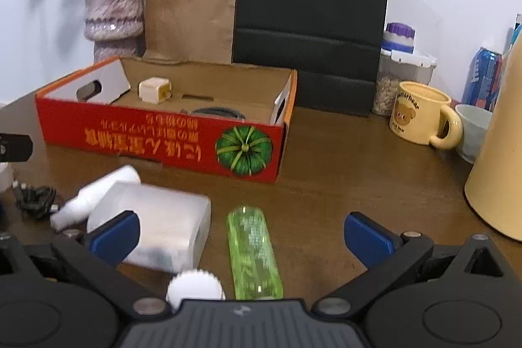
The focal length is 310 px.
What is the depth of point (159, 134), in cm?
32.9
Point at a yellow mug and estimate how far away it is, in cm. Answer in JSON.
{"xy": [422, 120], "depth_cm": 42.8}
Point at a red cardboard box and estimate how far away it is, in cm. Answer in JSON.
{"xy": [162, 139], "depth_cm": 33.2}
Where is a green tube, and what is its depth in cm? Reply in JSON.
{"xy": [253, 251], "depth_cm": 21.1}
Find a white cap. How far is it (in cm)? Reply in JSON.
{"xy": [194, 291], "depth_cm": 18.7}
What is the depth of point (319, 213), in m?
0.29
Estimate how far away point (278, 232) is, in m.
0.27
